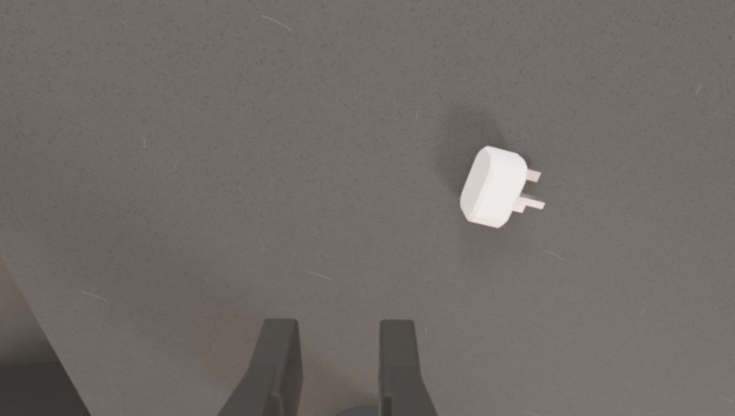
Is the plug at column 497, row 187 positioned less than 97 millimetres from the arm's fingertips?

No

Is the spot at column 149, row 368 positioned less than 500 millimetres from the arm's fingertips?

Yes

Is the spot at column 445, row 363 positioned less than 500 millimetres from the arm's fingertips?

Yes

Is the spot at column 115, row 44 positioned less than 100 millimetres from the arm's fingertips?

No

